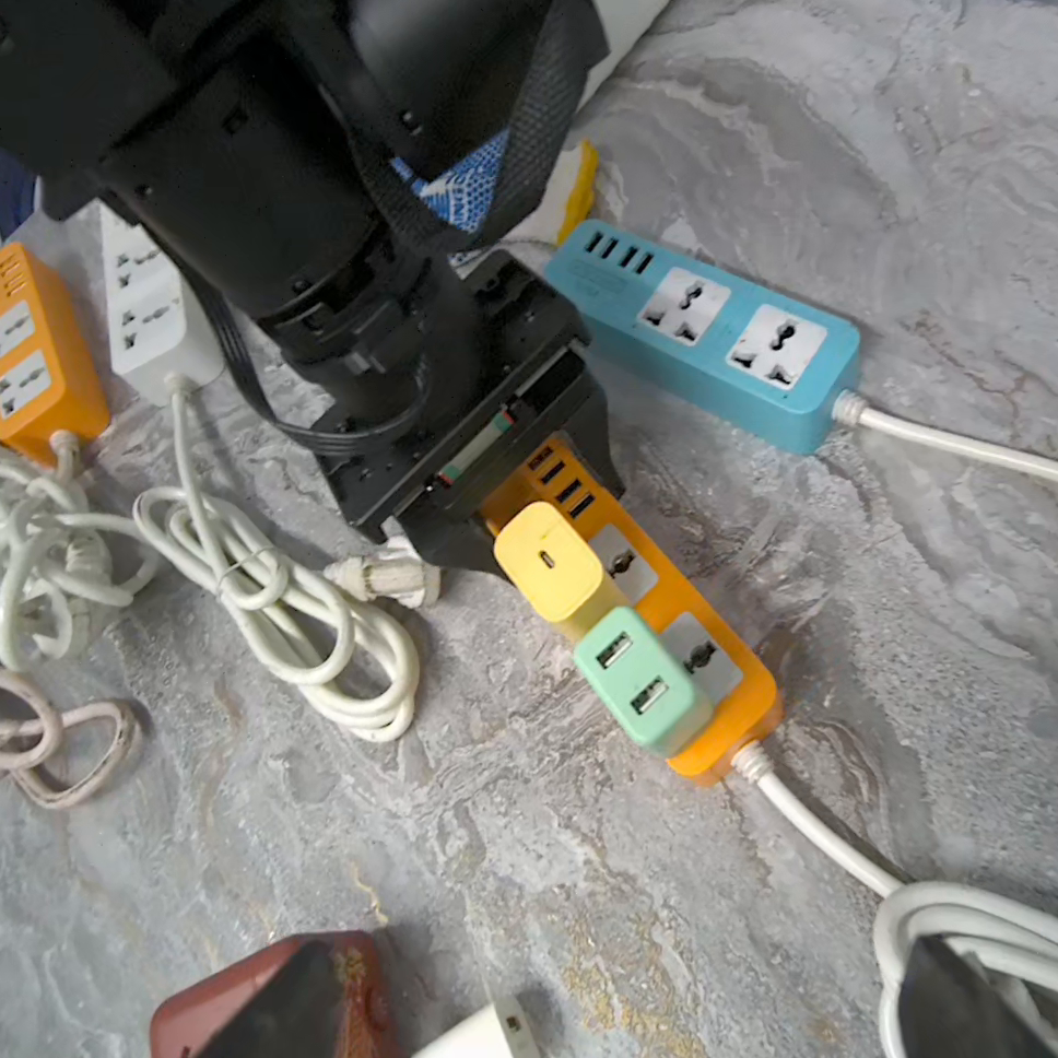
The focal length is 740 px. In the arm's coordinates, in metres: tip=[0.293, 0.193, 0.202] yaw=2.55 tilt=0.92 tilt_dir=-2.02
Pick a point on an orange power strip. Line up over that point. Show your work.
Orange power strip: at (726, 737)
Spot straight below the gripper: (730, 959)
Gap right in the image ≈ 0.004 m
Gap up in the image ≈ 0.068 m
Image right, in the arm's axes = (cos(yaw), sin(yaw)) = (cos(2.55), sin(2.55)) = (-0.830, 0.558)
Image up, in the arm's axes = (-sin(yaw), cos(yaw)) = (-0.558, -0.830)
Move = gap right × image right + gap up × image up = 0.004 × (-0.830, 0.558) + 0.068 × (-0.558, -0.830) = (-0.041, -0.054) m
Goal = tip + move = (0.293, 0.193) + (-0.041, -0.054) = (0.252, 0.139) m
Length of the move = √((-0.041)² + (-0.054)²) = 0.068 m
Lined up already (within 0.02 m)? 0.068 ≥ 0.02, so no
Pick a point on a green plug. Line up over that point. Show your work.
Green plug: at (636, 680)
Spot straight below the gripper: (730, 959)
Gap right in the image ≈ -0.022 m
Gap up in the image ≈ 0.078 m
Image right, in the arm's axes = (cos(yaw), sin(yaw)) = (cos(2.55), sin(2.55)) = (-0.830, 0.558)
Image up, in the arm's axes = (-sin(yaw), cos(yaw)) = (-0.558, -0.830)
Move = gap right × image right + gap up × image up = -0.022 × (-0.830, 0.558) + 0.078 × (-0.558, -0.830) = (-0.025, -0.077) m
Goal = tip + move = (0.293, 0.193) + (-0.025, -0.077) = (0.268, 0.116) m
Length of the move = √((-0.025)² + (-0.077)²) = 0.081 m
Lined up already (within 0.02 m)? 0.081 ≥ 0.02, so no
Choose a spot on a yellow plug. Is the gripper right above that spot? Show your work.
Yellow plug: at (551, 562)
Spot straight below the gripper: (730, 959)
Gap right in the image ≈ -0.051 m
Gap up in the image ≈ 0.116 m
Image right, in the arm's axes = (cos(yaw), sin(yaw)) = (cos(2.55), sin(2.55)) = (-0.830, 0.558)
Image up, in the arm's axes = (-sin(yaw), cos(yaw)) = (-0.558, -0.830)
Move = gap right × image right + gap up × image up = -0.051 × (-0.830, 0.558) + 0.116 × (-0.558, -0.830) = (-0.022, -0.125) m
Goal = tip + move = (0.293, 0.193) + (-0.022, -0.125) = (0.271, 0.068) m
Length of the move = √((-0.022)² + (-0.125)²) = 0.127 m
Lined up (within 0.02 m)? 0.127 ≥ 0.02, so no
